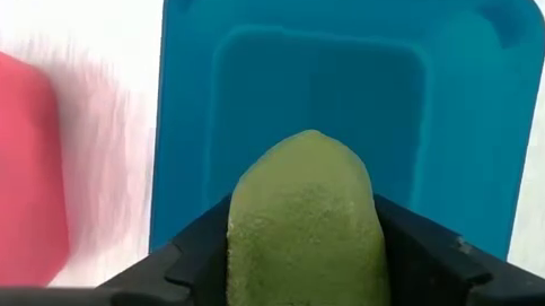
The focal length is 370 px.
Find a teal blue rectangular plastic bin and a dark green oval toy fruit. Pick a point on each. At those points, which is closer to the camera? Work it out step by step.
Teal blue rectangular plastic bin: pixel (469, 116), depth ≈ 15.3 cm
Dark green oval toy fruit: pixel (299, 234), depth ≈ 7.7 cm
Compare the depths: 7.7 < 15.3
Closer: dark green oval toy fruit
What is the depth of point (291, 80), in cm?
18.4
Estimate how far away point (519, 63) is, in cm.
12.7
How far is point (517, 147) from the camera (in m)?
0.123
